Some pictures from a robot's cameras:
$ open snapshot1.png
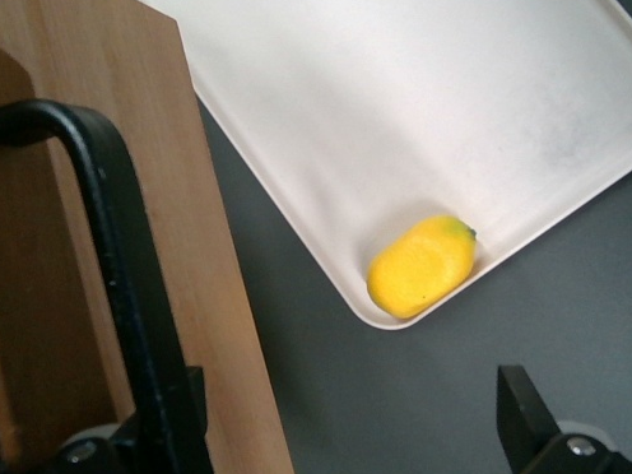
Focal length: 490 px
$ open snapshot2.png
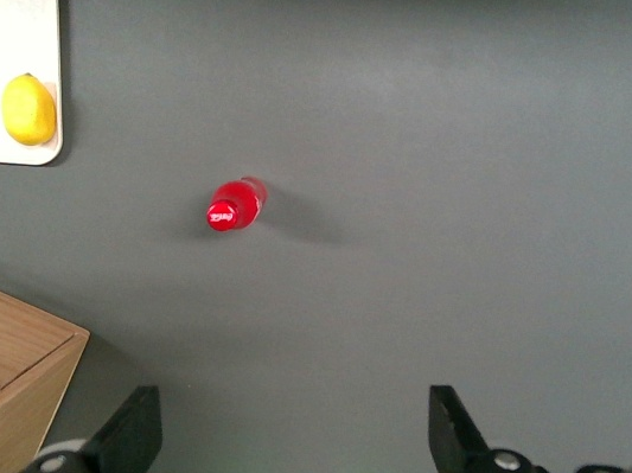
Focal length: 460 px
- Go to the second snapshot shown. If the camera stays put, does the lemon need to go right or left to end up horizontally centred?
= right
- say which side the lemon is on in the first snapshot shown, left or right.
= right
